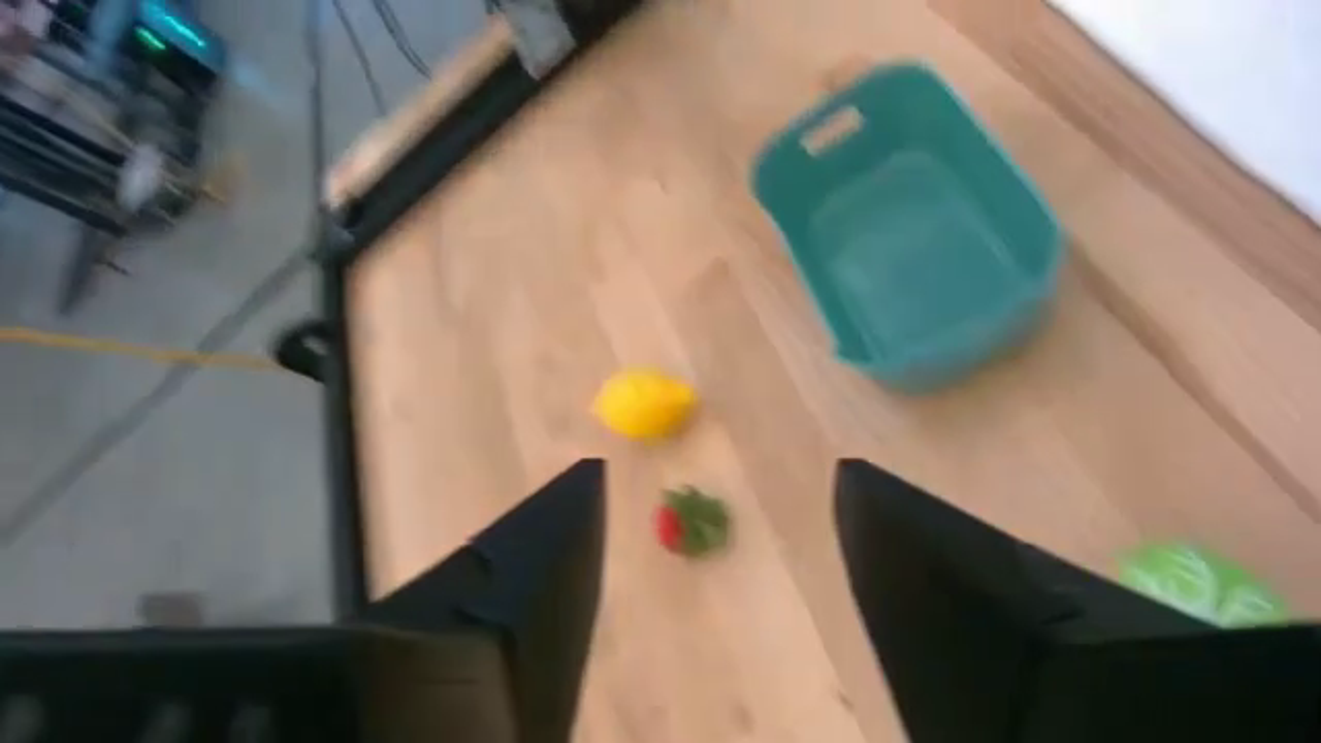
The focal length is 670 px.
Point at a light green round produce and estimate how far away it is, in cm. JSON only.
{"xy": [1177, 574], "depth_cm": 21.9}
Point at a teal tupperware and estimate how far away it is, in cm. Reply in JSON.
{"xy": [905, 207], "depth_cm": 36.2}
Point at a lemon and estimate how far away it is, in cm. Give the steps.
Position in the image: (645, 403)
Edges: (601, 388), (684, 421)
Apparent size = √((684 - 601)² + (421 - 388)²) = 89 px
Real size ≈ 5.1 cm
Distance from the camera = focal length · real size / apparent size = 670 · 5.1 / 89 = 38.4 cm
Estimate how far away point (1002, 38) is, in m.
0.37
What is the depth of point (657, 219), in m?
0.47
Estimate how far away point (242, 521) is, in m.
2.26
